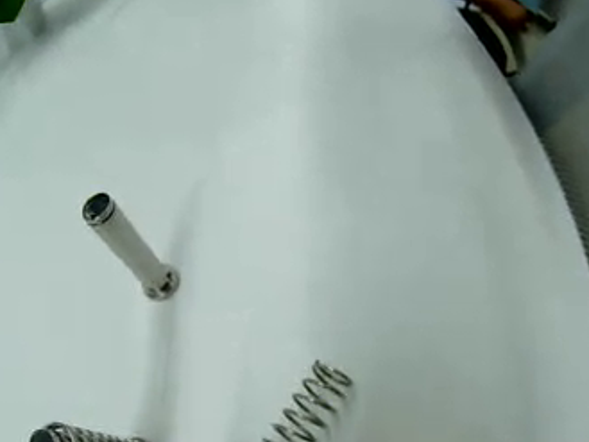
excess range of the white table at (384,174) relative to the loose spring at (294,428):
6.5cm
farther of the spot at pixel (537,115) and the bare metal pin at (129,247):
The spot at pixel (537,115)
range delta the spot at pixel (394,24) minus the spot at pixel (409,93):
6.1cm
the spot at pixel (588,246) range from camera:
17.2cm
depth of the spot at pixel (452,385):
12.5cm
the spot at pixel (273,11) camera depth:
31.7cm
